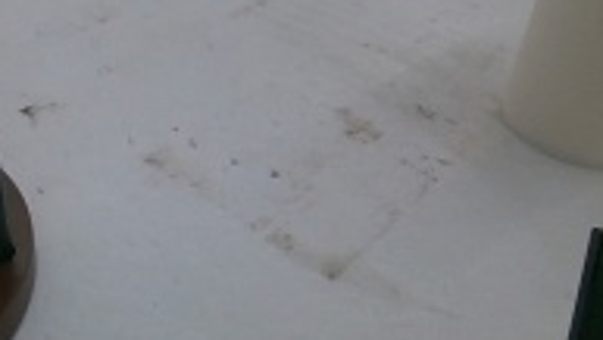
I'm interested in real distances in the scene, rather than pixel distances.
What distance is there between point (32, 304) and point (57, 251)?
0.065 ft

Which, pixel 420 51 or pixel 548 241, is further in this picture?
pixel 420 51

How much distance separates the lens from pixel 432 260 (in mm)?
205

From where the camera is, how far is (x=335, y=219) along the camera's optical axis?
21.1 cm

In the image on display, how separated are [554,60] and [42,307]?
0.184 meters

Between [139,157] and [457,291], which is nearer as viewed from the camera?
[457,291]

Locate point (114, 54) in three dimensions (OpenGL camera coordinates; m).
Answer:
(-0.075, 0.046, -0.267)

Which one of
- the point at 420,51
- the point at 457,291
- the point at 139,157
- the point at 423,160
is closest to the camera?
the point at 457,291

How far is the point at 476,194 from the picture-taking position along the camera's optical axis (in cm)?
23.5

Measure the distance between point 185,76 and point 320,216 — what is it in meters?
0.088

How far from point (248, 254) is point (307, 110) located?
81mm

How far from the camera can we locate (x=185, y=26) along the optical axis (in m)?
0.295

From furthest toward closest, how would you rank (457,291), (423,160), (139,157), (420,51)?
1. (420,51)
2. (423,160)
3. (139,157)
4. (457,291)

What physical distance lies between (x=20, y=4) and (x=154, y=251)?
0.526ft

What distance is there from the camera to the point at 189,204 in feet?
0.673

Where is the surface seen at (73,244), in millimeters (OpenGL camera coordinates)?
(-64, -21, -182)

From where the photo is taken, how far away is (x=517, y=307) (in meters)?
0.197

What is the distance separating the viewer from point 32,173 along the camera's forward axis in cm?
20.3

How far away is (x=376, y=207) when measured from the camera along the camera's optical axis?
22.0 centimetres

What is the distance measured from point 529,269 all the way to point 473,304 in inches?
1.01

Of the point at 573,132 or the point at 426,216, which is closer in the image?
the point at 426,216

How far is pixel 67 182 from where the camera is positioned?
20.2 cm

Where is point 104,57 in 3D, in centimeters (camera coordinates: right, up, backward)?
(-7.7, 4.4, -26.3)
